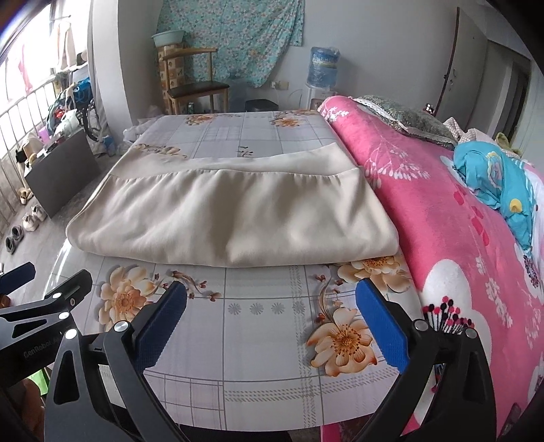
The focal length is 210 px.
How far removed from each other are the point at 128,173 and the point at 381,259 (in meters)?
0.465

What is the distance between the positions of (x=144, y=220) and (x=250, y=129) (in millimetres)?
404

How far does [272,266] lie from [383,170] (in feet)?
1.085

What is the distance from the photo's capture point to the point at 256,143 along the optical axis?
48.7 cm

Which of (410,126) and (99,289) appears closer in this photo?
(99,289)

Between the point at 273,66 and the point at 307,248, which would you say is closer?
the point at 307,248

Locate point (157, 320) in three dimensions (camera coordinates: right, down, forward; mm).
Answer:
(-50, 43, 76)

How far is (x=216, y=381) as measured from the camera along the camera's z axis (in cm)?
16.9

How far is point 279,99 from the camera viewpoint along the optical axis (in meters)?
1.805

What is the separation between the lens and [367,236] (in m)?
0.260

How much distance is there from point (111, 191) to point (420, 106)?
2831 mm

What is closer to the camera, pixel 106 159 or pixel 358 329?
pixel 358 329

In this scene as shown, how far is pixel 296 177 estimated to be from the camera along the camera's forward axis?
1.084ft

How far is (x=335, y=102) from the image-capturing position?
27.56 inches

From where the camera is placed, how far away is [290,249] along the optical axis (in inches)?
9.96

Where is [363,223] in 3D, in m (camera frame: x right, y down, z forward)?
(0.137, -0.002, 0.282)

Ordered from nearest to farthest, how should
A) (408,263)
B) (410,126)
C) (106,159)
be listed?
(408,263), (410,126), (106,159)

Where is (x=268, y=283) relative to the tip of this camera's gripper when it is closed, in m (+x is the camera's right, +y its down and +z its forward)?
(-0.002, 0.037, 0.124)

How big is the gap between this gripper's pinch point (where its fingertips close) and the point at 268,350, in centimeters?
12.2

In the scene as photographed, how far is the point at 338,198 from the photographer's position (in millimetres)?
325

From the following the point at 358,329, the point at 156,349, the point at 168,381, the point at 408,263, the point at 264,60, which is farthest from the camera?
the point at 264,60

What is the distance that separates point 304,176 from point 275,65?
1861 millimetres

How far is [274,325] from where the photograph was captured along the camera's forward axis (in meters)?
0.218

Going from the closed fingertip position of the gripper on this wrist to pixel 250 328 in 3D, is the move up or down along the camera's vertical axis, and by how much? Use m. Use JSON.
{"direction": "down", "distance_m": 0.080}

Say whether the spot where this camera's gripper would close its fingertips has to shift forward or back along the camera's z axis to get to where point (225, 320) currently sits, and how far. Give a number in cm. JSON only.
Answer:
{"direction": "forward", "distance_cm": 8.9}

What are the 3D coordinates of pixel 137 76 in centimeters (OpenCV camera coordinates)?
(-112.1, -125.6, 116.6)

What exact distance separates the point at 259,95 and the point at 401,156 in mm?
1770
